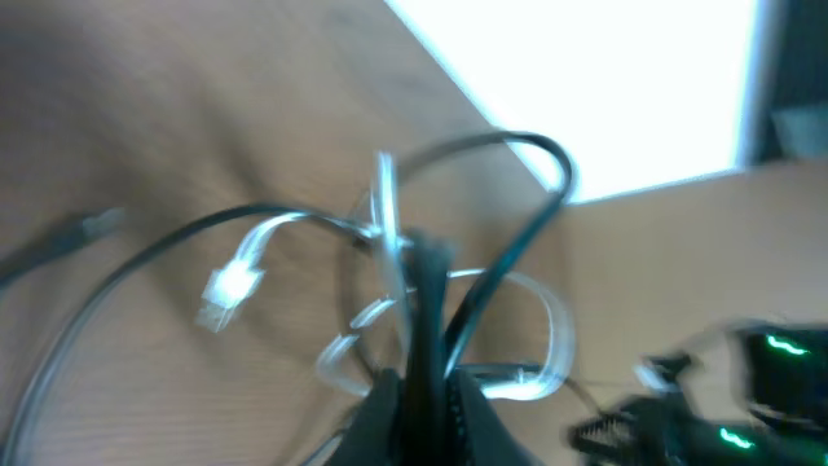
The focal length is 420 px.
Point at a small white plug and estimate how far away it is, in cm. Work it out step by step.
Location: (234, 280)
Edge pixels: (208, 328), (244, 262)
Size in pixels = sqrt((244 - 208)^2 + (328 - 262)^2) = 75 px
Physical size: about 4.2 cm
Distance from the camera = focal length * physical size / size in pixels = 420 * 4.2 / 75 = 23.5 cm
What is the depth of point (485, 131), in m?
0.611
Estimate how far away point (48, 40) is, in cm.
18.3
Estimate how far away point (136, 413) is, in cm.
19.3
